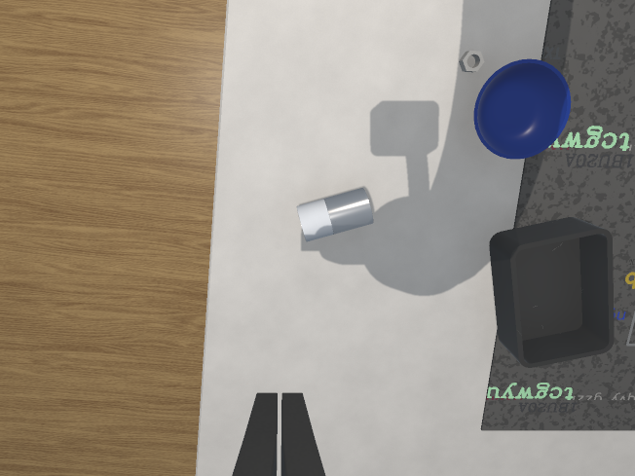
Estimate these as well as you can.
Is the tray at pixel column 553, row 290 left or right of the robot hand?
Right, judging by the image.
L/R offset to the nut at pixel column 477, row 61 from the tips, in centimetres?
16.5 centimetres right, roughly.
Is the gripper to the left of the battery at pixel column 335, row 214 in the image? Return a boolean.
true
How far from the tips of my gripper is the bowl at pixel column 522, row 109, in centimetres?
The gap is 35.4 centimetres.
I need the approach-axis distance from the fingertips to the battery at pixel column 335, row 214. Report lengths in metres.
0.248 metres from the fingertips.
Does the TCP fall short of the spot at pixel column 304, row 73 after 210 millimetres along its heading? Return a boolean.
true
